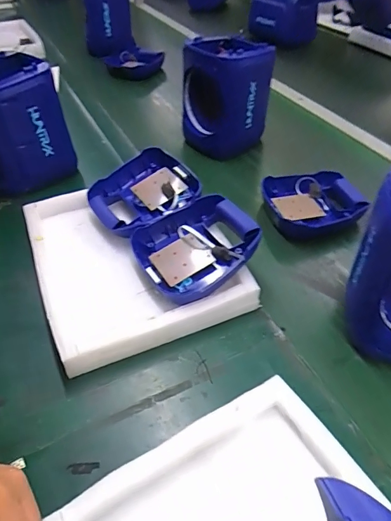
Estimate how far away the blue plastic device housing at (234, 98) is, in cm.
91.7
